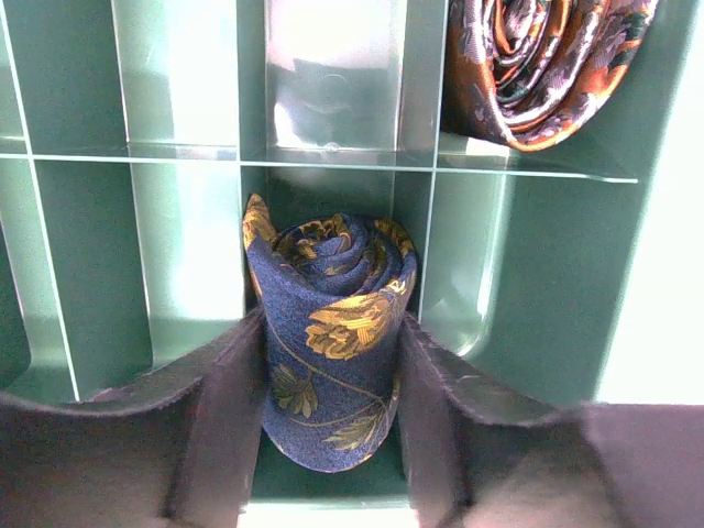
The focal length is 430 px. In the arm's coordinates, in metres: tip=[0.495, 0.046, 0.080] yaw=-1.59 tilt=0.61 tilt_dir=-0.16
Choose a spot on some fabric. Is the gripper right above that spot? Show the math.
Fabric: pixel (534, 66)
Spot straight below the gripper: (333, 317)
Error right in the picture ≈ 0.068 m
Error up in the picture ≈ 0.083 m
Picture right, in the arm's axes = (cos(yaw), sin(yaw)) = (cos(-1.59), sin(-1.59)) = (-0.019, -1.000)
Picture up, in the arm's axes = (-sin(yaw), cos(yaw)) = (1.000, -0.019)
Move = error right · picture right + error up · picture up = 0.068 · (-0.019, -1.000) + 0.083 · (1.000, -0.019) = (0.082, -0.070) m
Target = tip + move = (0.495, 0.046) + (0.082, -0.070) = (0.577, -0.024) m
Length of the move = √(0.082² + (-0.070)²) = 0.108 m
Lined up (within 0.02 m)? 0.108 ≥ 0.02, so no
